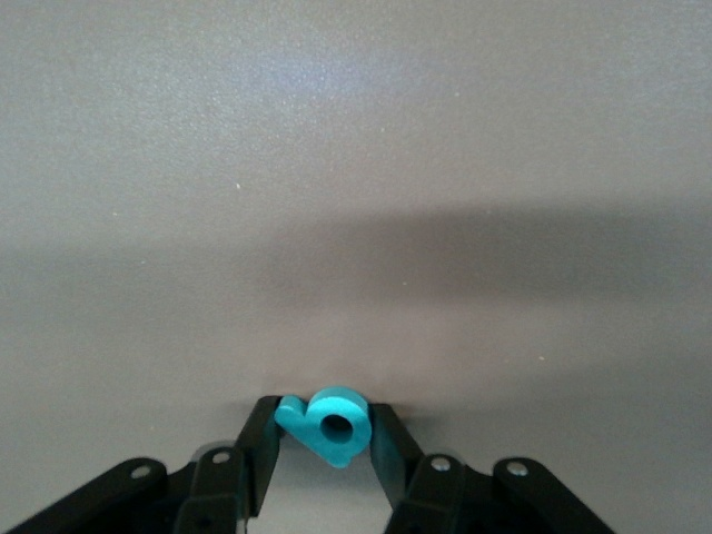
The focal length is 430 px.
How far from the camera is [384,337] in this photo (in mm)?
146

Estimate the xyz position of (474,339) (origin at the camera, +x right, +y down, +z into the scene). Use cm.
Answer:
(3.8, 2.4, 14.3)

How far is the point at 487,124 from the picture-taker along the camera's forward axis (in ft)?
0.421

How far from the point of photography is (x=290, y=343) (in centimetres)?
15.0

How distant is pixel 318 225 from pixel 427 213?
3.5 centimetres

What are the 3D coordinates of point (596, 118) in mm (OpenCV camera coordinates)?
(70, -44, 125)

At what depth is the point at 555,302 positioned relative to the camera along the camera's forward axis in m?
0.137

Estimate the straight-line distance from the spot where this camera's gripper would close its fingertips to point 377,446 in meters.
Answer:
0.029

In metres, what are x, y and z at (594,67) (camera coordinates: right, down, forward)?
(0.068, -0.058, 0.122)

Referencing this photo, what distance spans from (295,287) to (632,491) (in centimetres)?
13.7

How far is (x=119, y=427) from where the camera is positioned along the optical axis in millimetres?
166

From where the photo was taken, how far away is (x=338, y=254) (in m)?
0.141

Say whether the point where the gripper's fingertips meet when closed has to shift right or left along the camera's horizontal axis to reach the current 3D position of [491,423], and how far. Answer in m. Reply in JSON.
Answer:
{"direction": "right", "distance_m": 0.057}

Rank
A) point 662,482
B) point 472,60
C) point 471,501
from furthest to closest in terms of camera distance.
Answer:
point 662,482 > point 472,60 > point 471,501

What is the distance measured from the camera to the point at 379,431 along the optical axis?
0.137 meters

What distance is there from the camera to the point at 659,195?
128 mm

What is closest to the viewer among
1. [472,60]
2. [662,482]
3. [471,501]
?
[471,501]

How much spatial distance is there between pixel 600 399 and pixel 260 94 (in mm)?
149

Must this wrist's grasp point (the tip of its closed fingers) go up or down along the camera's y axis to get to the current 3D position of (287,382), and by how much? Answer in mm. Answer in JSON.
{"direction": "up", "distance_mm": 19}

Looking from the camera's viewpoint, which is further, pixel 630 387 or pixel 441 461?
pixel 630 387

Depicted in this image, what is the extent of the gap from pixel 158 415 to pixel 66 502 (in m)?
0.063

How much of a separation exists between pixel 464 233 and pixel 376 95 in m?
0.050

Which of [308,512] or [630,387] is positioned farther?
[308,512]

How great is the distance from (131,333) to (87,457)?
6.0 centimetres

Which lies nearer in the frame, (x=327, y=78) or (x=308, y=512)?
(x=327, y=78)

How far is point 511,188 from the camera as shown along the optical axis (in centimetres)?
13.2

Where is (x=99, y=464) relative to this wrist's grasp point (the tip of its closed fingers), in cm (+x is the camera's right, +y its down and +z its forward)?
(-9.3, 1.9, 0.7)
